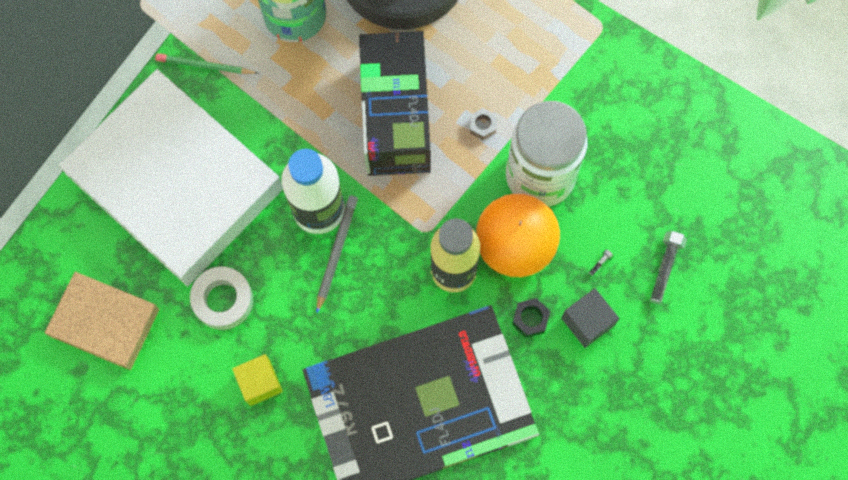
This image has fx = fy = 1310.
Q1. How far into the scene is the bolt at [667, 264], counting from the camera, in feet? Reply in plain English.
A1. The estimated depth of the bolt at [667, 264] from the camera is 4.1 feet.

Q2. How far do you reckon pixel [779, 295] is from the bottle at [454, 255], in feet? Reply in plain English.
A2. The real-world distance between pixel [779, 295] and the bottle at [454, 255] is approximately 1.1 feet.

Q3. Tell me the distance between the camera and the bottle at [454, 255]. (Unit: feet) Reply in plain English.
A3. The distance between the lens and the bottle at [454, 255] is 3.8 feet.

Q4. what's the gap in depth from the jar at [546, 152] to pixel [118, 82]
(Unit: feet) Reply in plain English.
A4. How much farther pixel [118, 82] is than the jar at [546, 152] from the camera: 3.1 feet.

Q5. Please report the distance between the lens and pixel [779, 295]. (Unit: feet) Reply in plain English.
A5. The distance from the camera to pixel [779, 295] is 4.1 feet.

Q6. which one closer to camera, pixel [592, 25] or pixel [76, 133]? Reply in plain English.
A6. Looking at pixel [592, 25] and pixel [76, 133], what sits nearer the lens is pixel [592, 25].

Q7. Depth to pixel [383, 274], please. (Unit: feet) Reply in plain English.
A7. As far as I can tell, pixel [383, 274] is 4.1 feet from the camera.

